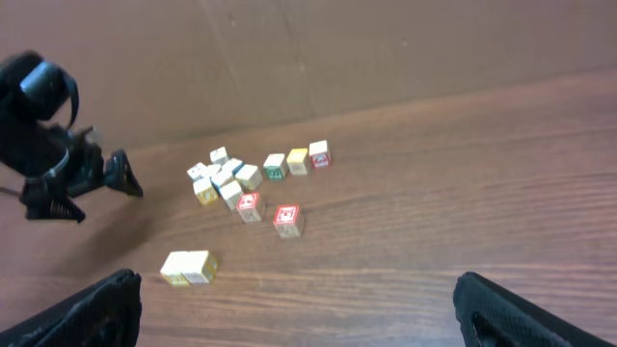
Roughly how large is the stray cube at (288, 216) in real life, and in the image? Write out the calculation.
Real span ≈ 4.2 cm
Edges: (288, 205), (288, 237)
Span in pixels = 237 − 205 = 32 px
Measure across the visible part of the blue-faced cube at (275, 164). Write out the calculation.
Real span ≈ 4.2 cm
Edges: (275, 154), (275, 179)
Span in pixels = 179 − 154 = 25 px
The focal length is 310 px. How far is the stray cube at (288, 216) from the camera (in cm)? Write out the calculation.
Distance from the camera = focal length × real span / span in pixels = 310 × 4.2 / 32 = 40.7 cm
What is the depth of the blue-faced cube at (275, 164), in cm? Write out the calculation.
Distance from the camera = focal length × real span / span in pixels = 310 × 4.2 / 25 = 52.1 cm
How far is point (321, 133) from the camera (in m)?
0.605
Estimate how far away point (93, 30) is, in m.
0.617
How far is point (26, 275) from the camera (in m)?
0.524
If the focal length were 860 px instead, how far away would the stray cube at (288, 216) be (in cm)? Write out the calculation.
Distance from the camera = focal length × real span / span in pixels = 860 × 4.2 / 32 = 112.9 cm
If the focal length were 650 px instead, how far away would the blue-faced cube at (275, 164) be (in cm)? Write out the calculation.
Distance from the camera = focal length × real span / span in pixels = 650 × 4.2 / 25 = 109.2 cm
